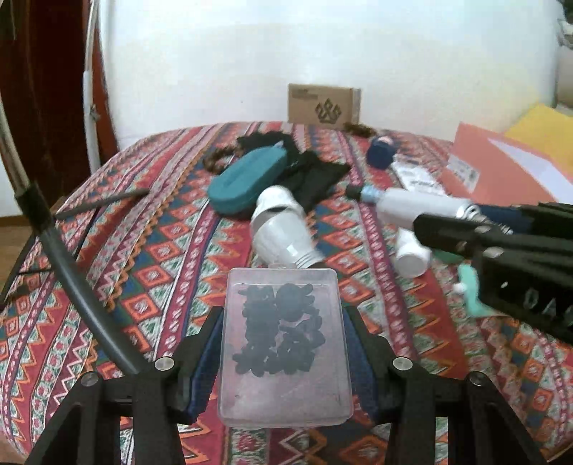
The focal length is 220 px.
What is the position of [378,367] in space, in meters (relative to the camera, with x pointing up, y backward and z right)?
(-0.048, -0.070, 0.035)

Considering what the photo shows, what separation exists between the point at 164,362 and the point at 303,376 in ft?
0.184

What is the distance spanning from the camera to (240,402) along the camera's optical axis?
3.04 inches

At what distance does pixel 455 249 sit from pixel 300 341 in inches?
4.23

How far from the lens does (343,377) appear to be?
0.082 metres

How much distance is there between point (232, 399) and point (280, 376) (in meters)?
0.024

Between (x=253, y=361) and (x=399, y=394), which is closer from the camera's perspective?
(x=399, y=394)

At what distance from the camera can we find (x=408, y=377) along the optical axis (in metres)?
0.061

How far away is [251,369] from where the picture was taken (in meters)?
0.087

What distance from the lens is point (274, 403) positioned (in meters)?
0.077

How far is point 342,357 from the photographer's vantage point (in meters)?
0.088

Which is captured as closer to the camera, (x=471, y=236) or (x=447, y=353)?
(x=471, y=236)

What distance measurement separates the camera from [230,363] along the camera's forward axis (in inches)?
3.46

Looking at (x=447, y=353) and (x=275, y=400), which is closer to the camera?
(x=275, y=400)

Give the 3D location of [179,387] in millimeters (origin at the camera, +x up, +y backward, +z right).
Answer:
(-54, -63, -37)

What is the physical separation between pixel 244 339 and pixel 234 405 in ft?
0.103

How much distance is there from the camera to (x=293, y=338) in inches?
3.70

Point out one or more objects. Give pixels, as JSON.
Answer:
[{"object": "brown cardboard box", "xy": [324, 106]}, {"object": "white wall", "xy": [251, 54]}]
